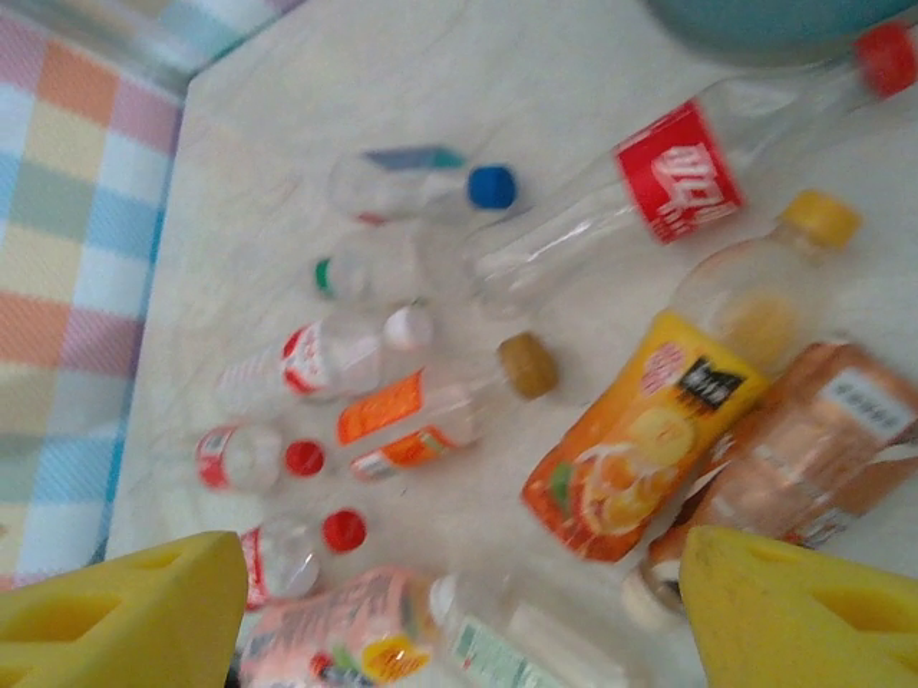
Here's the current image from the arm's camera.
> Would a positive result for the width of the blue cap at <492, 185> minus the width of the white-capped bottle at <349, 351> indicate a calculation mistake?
yes
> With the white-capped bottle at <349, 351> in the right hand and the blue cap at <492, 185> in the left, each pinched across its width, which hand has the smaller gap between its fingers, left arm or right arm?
left arm
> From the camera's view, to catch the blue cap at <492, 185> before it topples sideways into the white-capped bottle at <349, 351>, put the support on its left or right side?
left
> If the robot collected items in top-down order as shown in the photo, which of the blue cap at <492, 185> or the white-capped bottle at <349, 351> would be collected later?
the white-capped bottle
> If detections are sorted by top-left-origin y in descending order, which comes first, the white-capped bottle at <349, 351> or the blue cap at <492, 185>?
the white-capped bottle
